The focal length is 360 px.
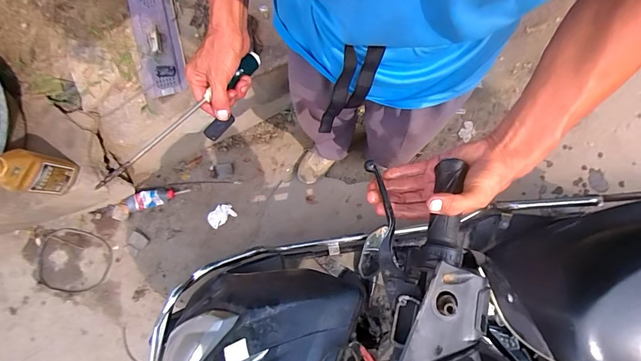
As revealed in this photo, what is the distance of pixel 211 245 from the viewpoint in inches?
54.02

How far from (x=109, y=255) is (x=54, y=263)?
17.8 centimetres

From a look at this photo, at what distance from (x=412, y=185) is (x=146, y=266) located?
3.874 feet

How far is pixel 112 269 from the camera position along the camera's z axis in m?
1.32

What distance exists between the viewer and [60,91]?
943 millimetres

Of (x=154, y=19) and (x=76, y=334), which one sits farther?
(x=76, y=334)

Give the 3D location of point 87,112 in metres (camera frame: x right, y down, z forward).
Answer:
(-0.632, -0.185, 0.969)

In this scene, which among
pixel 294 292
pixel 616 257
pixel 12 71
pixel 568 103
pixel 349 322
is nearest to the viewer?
pixel 568 103

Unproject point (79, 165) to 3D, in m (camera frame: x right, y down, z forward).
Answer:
(-0.619, -0.038, 0.916)

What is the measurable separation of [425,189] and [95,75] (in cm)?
93.4

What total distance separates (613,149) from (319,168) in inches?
46.78

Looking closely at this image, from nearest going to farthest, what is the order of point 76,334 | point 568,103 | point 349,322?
point 568,103
point 349,322
point 76,334

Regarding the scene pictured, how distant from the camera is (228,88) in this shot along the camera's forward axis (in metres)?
0.53

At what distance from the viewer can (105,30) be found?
38.37 inches

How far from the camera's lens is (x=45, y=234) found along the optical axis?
133.0 centimetres

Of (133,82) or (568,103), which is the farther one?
(133,82)

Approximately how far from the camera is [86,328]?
4.211 ft

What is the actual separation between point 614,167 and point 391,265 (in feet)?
4.91

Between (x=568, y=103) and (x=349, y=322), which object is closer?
(x=568, y=103)

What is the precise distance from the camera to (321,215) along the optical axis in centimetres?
139.0

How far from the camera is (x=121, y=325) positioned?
1.28 meters

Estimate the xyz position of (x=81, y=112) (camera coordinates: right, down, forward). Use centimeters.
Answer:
(-64.1, -18.2, 95.5)

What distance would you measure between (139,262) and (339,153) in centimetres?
84.6
